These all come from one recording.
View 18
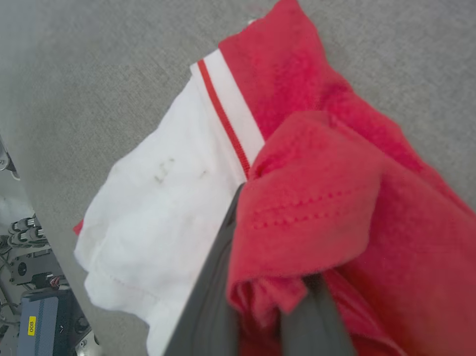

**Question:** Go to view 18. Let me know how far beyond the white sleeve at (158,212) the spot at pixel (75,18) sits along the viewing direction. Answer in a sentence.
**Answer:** The difference in camera distance, the spot at pixel (75,18) minus the white sleeve at (158,212), is 89 millimetres.

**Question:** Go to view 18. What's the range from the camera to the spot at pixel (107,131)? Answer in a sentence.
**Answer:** The photo places the spot at pixel (107,131) at a depth of 174 millimetres.

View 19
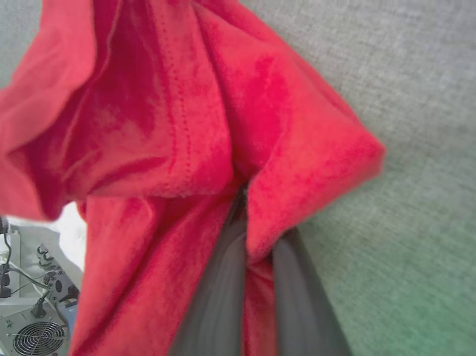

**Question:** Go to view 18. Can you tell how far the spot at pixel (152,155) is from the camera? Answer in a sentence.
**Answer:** The camera is separated from the spot at pixel (152,155) by 124 millimetres.

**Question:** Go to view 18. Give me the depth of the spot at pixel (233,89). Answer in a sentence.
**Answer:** The spot at pixel (233,89) is at a depth of 113 millimetres.

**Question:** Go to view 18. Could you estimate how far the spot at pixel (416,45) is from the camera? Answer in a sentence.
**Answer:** The camera depth at the spot at pixel (416,45) is 111 millimetres.

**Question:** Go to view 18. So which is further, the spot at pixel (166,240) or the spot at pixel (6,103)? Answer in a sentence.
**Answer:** Seen from the camera, of the spot at pixel (166,240) and the spot at pixel (6,103) the further one is the spot at pixel (6,103).

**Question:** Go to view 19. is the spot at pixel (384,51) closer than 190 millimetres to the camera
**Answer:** yes

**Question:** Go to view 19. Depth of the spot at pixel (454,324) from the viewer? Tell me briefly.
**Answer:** The depth of the spot at pixel (454,324) is 69 millimetres.

